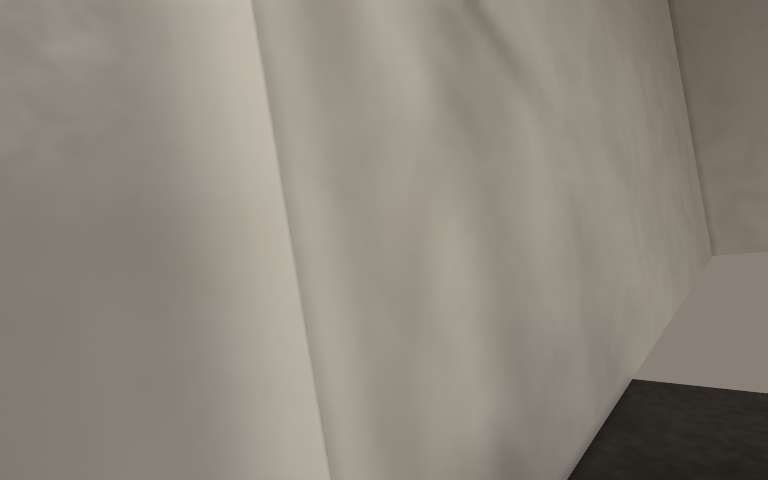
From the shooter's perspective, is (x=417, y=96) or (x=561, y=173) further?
(x=561, y=173)

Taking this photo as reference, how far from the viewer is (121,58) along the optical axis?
12.98 inches

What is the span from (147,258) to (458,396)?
2.154ft

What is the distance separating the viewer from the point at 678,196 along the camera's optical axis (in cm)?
316.0

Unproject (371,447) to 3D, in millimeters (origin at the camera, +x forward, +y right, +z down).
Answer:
(620, -20, 328)

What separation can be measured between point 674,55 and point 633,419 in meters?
4.430

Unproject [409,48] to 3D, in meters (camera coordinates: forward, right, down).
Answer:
(0.824, 0.054, -0.402)

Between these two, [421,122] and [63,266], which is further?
[421,122]

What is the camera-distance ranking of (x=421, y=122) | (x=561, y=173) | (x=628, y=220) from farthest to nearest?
(x=628, y=220) → (x=561, y=173) → (x=421, y=122)

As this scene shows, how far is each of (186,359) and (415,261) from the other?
47.8cm

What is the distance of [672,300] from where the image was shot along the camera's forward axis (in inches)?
96.93

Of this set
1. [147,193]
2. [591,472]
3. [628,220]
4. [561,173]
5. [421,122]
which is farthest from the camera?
[628,220]

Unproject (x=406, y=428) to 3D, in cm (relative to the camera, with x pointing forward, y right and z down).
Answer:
(67.9, 3.9, 32.6)

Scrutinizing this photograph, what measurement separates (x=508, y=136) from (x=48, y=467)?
1.111 meters

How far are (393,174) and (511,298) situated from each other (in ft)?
1.598

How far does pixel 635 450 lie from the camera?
1.174 metres

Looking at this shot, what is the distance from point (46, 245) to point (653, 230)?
9.003 feet

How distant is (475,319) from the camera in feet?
2.862

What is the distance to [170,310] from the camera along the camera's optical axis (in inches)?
13.08

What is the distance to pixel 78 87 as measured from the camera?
306 mm

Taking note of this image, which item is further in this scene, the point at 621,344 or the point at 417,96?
the point at 621,344

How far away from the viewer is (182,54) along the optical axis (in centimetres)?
36.6

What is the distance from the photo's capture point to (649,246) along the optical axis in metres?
2.193
